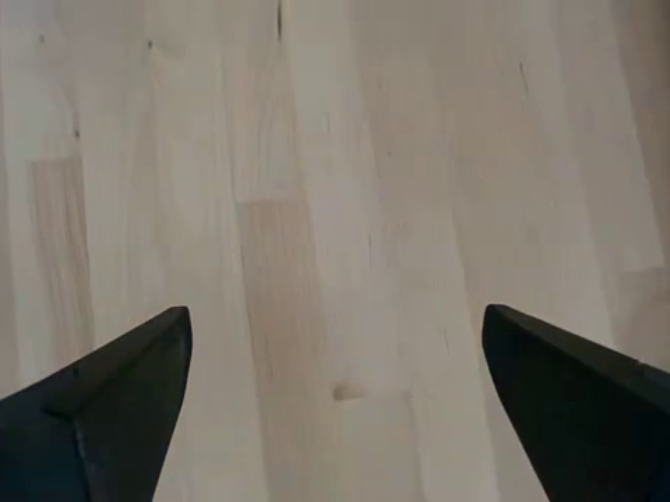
Question: Need to know the nearer one: the surface at x=612, y=389 or the surface at x=511, y=50.
Answer: the surface at x=612, y=389

Question: How far does the surface at x=49, y=340 lie from the point of view of this shot?
Answer: 10.2 in

Question: Tell me the distance between the camera and the surface at x=376, y=212.
Answer: 11.8 in

Question: What depth does the camera see the surface at x=466, y=385 at?
Answer: 11.6 in

Question: nearer the camera? the surface at x=584, y=389 or the surface at x=413, y=430
Answer: the surface at x=584, y=389

Question: Please estimate how far the surface at x=511, y=50 lies from the surface at x=612, y=389.
Answer: 12.3 in

